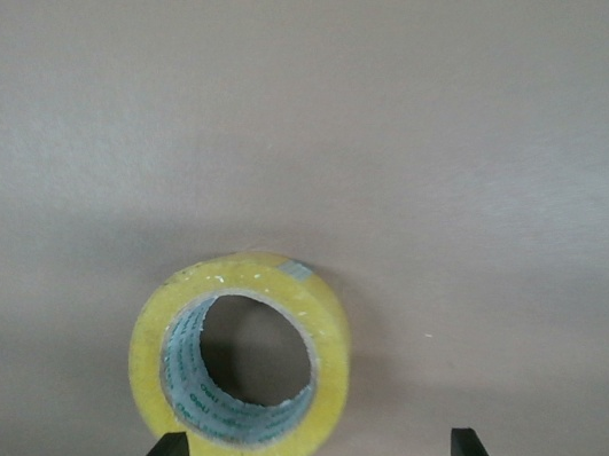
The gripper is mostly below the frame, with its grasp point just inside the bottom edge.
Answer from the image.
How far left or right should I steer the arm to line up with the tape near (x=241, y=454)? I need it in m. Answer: left 0.044 meters
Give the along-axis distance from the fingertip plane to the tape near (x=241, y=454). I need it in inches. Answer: approx. 2.2 inches
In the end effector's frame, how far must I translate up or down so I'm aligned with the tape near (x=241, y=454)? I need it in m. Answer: down 0.037 meters
